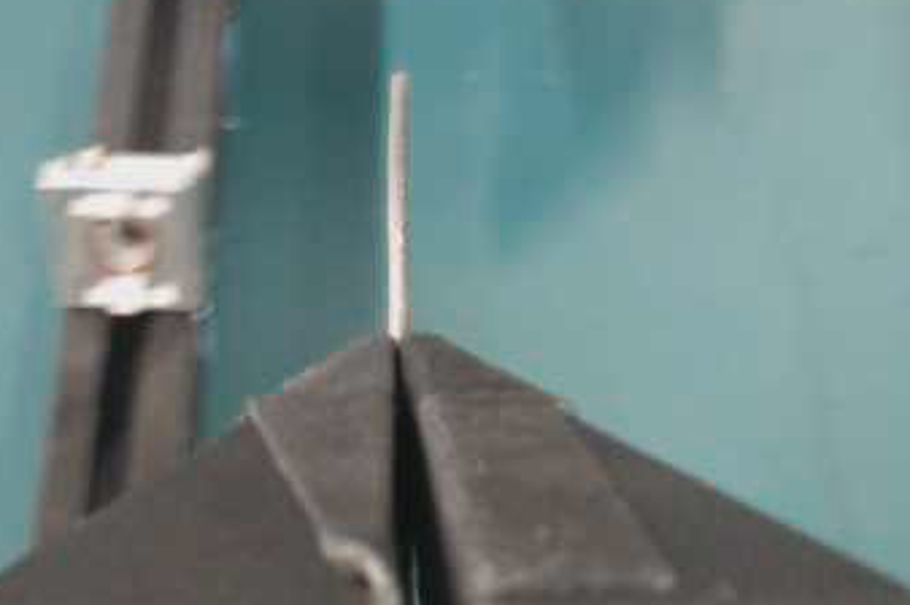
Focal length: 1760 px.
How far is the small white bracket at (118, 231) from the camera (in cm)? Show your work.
Actual size ≈ 2.0 cm
Edges: (55, 228), (201, 235)
Size in the image = √((201 − 55)² + (235 − 228)²) = 146 px
Depth = focal length × actual size ÷ size in the image = 1760 × 2.0 ÷ 146 = 24.1 cm
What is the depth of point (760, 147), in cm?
32.7
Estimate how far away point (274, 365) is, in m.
0.293
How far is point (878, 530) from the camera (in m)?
0.280
